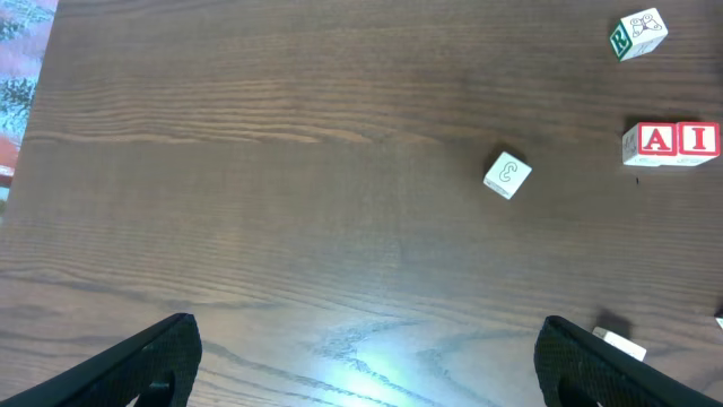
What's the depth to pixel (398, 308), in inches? 14.3 inches
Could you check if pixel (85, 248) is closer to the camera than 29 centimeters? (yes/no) No
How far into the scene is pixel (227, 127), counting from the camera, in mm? 447 millimeters
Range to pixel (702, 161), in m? 0.316 meters
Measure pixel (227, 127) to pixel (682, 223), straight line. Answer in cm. 48.0 centimeters
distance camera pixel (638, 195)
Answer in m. 0.336 meters
